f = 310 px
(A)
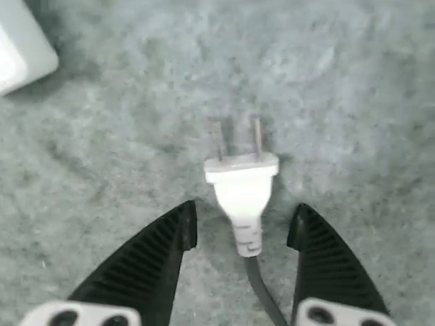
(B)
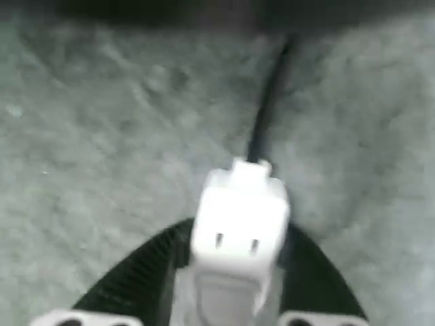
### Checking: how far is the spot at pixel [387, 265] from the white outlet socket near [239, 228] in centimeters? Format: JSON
{"estimate_cm": 6.5}

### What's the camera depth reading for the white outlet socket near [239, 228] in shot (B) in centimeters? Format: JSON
{"estimate_cm": 10.6}

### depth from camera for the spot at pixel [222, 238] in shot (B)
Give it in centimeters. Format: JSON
{"estimate_cm": 10.7}

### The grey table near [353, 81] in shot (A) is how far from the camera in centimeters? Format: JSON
{"estimate_cm": 10.2}

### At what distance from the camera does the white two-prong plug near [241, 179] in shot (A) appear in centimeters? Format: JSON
{"estimate_cm": 11.1}

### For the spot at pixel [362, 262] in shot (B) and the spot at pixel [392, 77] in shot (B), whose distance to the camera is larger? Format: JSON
{"estimate": "spot at pixel [362, 262] in shot (B)"}

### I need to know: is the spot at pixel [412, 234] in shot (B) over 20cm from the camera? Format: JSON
{"estimate": false}

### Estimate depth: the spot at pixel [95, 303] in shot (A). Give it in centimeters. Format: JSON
{"estimate_cm": 7.6}

